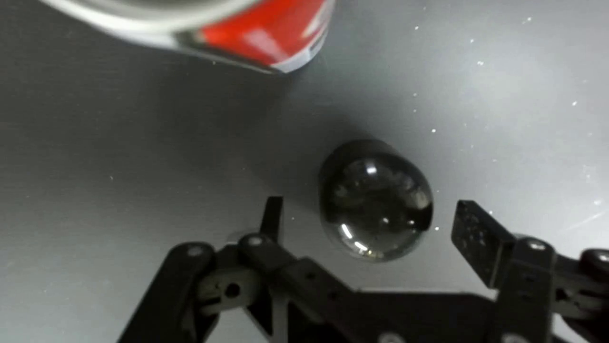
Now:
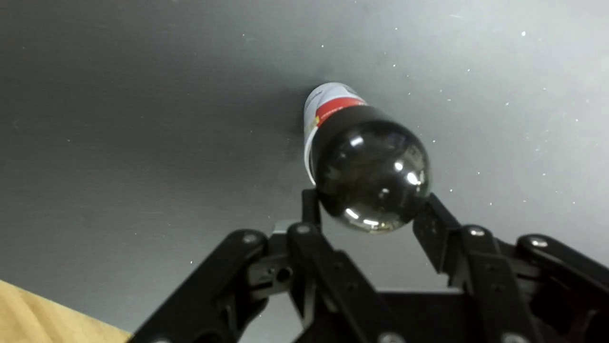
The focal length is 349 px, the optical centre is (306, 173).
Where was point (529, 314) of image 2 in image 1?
on the gripper
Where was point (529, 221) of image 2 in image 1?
hidden
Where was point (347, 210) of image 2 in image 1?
moved
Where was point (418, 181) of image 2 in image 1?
moved
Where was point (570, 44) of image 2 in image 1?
out of view
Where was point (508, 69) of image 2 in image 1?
[595, 41]
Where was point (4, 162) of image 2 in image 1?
out of view
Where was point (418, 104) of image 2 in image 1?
[426, 52]
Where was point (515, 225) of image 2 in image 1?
hidden
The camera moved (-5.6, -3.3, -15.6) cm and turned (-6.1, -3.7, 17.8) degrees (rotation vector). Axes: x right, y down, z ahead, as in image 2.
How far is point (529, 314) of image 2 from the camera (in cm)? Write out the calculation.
Same point in image 1: it moves with the camera, so can't triangulate
Depth ≈ 7.8 cm
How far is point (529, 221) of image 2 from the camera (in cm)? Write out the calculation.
Same point in image 1: hidden, so can't triangulate
Depth ≈ 36.6 cm
